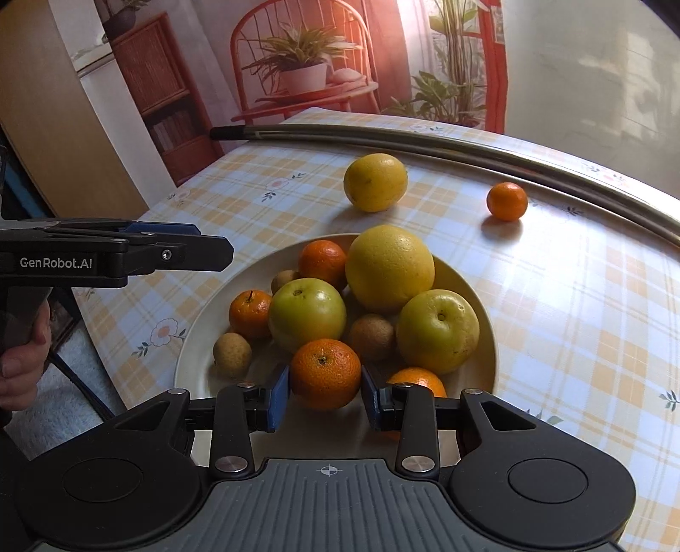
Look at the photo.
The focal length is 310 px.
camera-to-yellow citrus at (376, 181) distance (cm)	25.9
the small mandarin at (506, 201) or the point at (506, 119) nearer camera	small mandarin at (506, 201)
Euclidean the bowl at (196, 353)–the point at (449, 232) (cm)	22.6
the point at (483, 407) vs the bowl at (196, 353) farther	bowl at (196, 353)
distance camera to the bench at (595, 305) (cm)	17.5
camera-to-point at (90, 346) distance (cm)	27.4
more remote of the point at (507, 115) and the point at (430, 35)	point at (507, 115)
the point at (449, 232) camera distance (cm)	26.0
